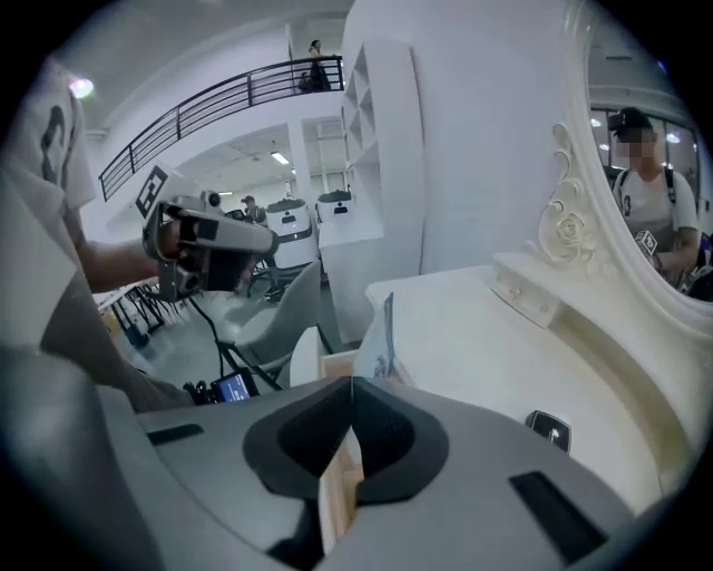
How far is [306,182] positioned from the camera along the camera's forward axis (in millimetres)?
2373

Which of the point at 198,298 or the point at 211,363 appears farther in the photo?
the point at 198,298

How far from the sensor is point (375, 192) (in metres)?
1.34

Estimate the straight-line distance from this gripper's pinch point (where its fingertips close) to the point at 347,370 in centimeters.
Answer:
27.4

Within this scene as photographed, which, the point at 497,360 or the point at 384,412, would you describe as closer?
the point at 384,412

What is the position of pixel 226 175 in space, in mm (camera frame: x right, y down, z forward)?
(-2971, -2722, 2914)

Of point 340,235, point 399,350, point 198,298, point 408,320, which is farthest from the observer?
point 198,298

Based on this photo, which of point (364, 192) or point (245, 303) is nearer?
point (364, 192)

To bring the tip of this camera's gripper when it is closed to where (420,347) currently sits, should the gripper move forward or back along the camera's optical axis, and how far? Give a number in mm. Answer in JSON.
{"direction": "forward", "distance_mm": 149}

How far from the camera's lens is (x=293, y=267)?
2.25 m

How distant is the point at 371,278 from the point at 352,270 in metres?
0.13

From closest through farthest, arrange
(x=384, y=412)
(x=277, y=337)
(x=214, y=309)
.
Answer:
(x=384, y=412) < (x=277, y=337) < (x=214, y=309)

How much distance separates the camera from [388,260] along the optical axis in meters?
0.98

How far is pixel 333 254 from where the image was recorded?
0.92m

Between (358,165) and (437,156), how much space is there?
82.5 cm

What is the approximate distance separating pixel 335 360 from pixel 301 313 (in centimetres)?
27.3

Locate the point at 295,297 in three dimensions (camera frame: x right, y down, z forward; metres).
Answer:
(-0.178, 0.016, 0.500)

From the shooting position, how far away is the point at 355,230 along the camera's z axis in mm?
1134

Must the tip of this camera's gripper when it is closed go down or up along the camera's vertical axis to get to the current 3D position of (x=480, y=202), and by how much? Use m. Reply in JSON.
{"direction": "up", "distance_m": 0.377}

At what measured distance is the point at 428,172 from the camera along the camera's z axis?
2.359 feet

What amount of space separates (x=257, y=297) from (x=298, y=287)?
1.96m

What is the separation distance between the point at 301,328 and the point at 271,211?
6.070 feet

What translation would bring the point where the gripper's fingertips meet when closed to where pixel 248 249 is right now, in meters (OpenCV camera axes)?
(-0.090, -0.092, 0.032)

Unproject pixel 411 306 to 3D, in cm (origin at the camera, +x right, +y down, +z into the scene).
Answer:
(12.5, 3.1, 35.1)

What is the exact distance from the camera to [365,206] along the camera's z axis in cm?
140.0

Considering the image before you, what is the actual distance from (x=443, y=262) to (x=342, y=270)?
0.56 meters

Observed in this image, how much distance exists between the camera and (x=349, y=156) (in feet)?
4.22
